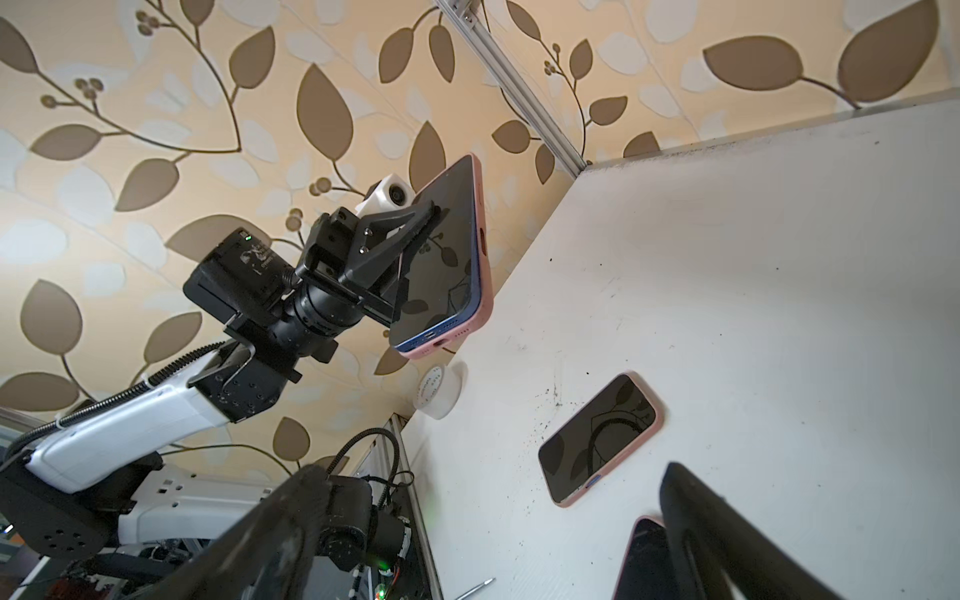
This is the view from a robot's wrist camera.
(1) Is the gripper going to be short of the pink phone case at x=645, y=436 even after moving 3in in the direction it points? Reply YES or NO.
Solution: YES
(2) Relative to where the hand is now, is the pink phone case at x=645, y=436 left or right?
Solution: Right for the pink phone case at x=645, y=436.
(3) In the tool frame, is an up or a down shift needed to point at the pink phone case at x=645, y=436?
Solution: The gripper should go down.
